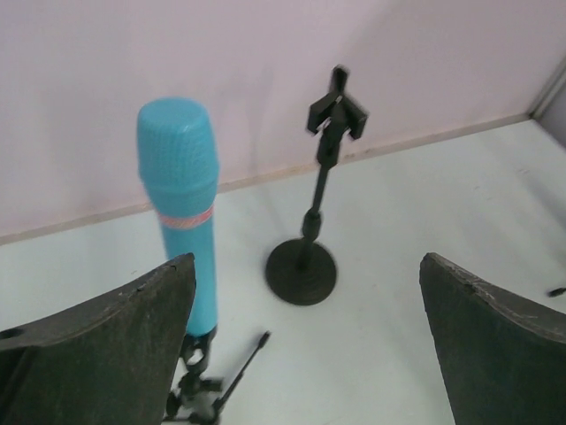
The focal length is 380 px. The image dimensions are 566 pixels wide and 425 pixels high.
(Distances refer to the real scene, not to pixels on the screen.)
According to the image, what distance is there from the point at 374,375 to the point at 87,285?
0.41 m

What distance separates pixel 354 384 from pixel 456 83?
579mm

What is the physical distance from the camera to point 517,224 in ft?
2.19

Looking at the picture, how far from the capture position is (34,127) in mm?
489

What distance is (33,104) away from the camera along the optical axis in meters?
0.47

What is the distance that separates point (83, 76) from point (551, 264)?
2.473 feet

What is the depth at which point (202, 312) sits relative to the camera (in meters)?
0.31

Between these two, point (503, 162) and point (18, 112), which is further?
point (503, 162)

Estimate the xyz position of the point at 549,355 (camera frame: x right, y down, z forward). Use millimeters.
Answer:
(48, 26, 65)

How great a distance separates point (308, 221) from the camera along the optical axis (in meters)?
0.47

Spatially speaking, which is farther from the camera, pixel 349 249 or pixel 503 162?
pixel 503 162

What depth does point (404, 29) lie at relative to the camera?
0.57m

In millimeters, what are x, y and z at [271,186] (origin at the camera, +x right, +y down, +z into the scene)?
(-18, -46, 687)

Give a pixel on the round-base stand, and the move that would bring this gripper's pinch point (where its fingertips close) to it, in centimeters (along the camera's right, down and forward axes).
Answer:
[302, 274], offset (1.9, 7.4, 41.7)

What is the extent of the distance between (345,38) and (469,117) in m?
0.42

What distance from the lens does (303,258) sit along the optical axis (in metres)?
0.54

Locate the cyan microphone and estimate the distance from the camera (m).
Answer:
(181,199), 0.222 m

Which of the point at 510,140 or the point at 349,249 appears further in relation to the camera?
the point at 510,140

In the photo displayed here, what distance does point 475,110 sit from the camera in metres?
0.81
